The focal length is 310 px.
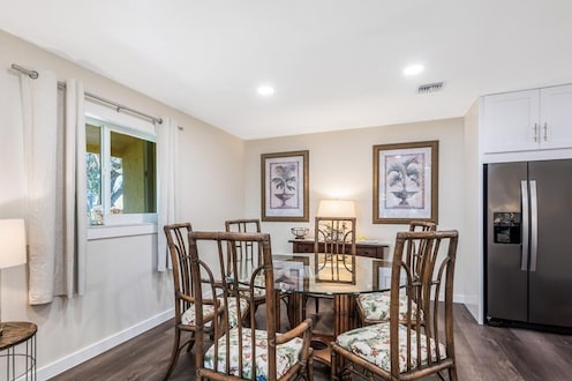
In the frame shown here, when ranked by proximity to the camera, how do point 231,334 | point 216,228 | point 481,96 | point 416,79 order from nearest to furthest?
point 231,334, point 416,79, point 481,96, point 216,228

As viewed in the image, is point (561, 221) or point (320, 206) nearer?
point (561, 221)

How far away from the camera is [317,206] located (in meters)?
4.62

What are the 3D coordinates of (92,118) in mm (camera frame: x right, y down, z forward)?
(-1697, -626, 2632)

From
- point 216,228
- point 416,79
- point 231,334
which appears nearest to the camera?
point 231,334

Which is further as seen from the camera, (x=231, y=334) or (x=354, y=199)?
(x=354, y=199)

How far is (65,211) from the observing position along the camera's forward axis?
215 cm

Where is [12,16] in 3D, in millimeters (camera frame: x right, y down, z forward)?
(-1644, -1036, 1799)

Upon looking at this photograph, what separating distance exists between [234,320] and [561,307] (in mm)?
3084

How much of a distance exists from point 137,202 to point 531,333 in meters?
4.10

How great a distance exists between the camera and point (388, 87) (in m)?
3.01

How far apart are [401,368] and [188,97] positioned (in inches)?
115

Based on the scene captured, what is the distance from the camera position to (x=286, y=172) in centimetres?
479

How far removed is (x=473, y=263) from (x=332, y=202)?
173cm

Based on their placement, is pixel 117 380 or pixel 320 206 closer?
pixel 117 380

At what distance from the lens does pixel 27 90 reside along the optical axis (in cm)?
200

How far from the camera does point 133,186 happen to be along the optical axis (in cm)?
304

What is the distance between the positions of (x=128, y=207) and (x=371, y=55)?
2556 millimetres

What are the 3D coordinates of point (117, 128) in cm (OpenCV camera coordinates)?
(-162, -58, 288)

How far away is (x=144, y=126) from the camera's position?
10.0 ft

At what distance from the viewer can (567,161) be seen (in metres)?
3.09

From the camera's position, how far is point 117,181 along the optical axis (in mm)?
2865

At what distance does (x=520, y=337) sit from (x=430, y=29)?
2.87m
